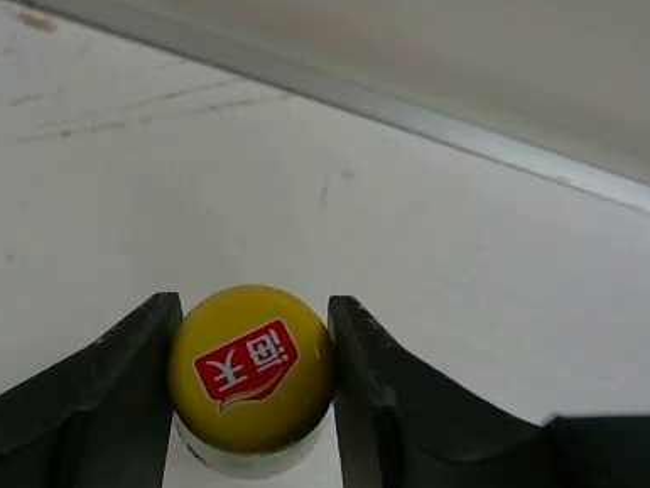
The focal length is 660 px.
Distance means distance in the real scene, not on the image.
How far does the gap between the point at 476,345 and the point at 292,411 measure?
0.998ft

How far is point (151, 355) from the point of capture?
11.4 centimetres

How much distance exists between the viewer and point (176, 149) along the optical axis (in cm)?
42.9

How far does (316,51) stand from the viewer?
1.536 ft

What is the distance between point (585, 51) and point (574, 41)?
0.43 inches

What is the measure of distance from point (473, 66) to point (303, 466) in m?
0.273

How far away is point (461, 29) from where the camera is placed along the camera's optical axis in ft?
1.342

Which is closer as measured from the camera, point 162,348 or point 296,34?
point 162,348

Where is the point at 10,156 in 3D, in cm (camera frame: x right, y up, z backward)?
(-20.4, 5.7, -41.1)

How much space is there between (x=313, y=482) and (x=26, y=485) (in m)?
0.328

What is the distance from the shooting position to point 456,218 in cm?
43.8

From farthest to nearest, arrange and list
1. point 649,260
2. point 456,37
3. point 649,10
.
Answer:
1. point 649,260
2. point 456,37
3. point 649,10

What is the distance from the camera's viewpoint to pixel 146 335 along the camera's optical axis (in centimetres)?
11.3

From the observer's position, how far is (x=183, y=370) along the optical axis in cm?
12.3

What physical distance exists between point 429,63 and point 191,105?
0.163 metres

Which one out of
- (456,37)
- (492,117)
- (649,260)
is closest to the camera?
(456,37)

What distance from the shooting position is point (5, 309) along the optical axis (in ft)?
1.233

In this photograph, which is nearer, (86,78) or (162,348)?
(162,348)

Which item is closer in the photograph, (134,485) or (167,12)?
(134,485)

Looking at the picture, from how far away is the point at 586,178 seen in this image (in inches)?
18.33

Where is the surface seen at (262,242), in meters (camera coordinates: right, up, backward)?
(-0.040, 0.001, -0.413)

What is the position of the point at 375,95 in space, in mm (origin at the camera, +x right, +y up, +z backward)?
(35, 106, -473)

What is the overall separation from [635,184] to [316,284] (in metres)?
0.238
